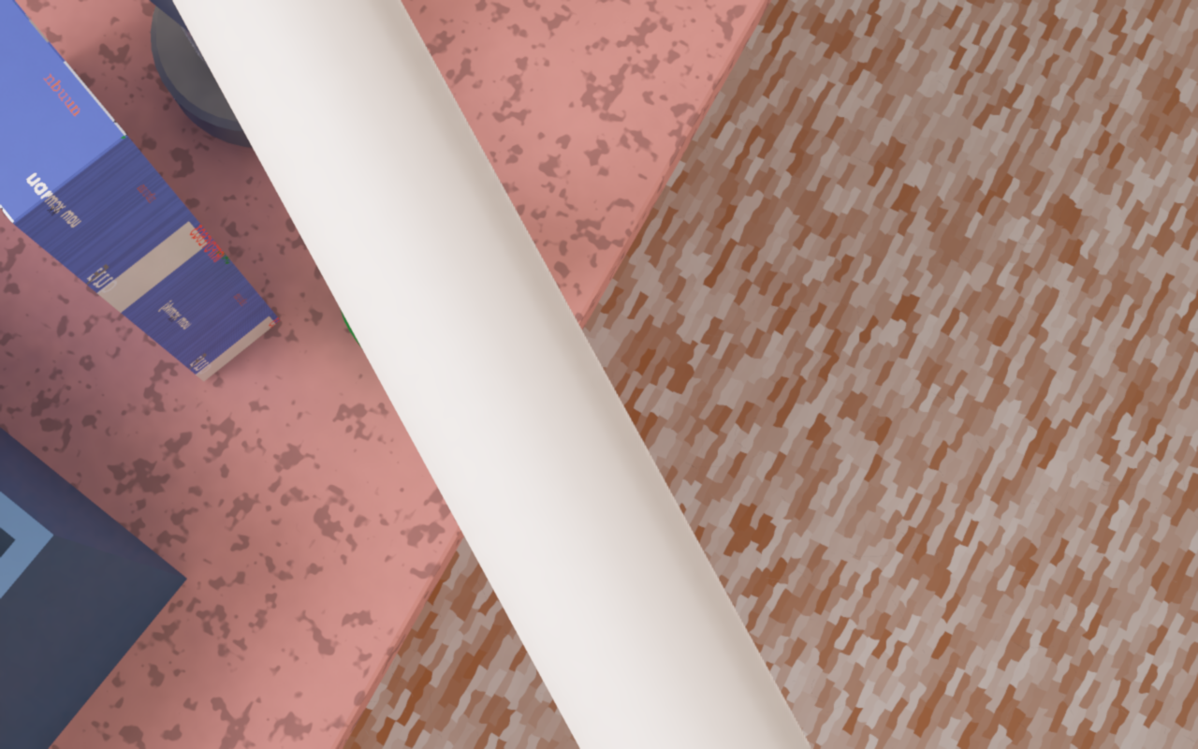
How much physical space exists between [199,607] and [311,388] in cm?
13.0

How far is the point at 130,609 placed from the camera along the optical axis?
839 mm

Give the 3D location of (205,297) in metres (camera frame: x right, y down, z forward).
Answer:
(-0.190, -0.037, 0.814)

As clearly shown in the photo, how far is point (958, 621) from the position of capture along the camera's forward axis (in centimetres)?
155.3

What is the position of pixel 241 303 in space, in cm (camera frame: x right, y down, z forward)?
(-18.1, -3.6, 85.5)

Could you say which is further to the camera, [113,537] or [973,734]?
[973,734]

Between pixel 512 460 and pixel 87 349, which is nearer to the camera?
pixel 512 460

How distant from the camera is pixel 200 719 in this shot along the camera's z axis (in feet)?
2.88

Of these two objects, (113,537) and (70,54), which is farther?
(70,54)

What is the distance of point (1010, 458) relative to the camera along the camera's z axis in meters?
1.58

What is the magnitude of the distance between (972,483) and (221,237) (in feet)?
2.87

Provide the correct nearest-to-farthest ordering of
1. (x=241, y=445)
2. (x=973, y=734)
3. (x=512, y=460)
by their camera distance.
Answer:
1. (x=512, y=460)
2. (x=241, y=445)
3. (x=973, y=734)

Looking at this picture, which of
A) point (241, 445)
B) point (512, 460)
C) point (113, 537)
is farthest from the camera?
point (241, 445)

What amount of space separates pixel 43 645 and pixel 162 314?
0.16 m

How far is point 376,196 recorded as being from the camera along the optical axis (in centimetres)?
33.7

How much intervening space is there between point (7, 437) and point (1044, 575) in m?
1.00

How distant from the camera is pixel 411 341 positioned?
339mm

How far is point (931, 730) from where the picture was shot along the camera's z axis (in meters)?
1.53

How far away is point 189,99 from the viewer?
0.91 m

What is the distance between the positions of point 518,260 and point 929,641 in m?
1.27

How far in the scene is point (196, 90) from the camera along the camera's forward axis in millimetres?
909

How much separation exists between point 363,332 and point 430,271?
0.02 meters

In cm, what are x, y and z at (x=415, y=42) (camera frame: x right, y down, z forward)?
(-3.8, -6.9, 35.1)
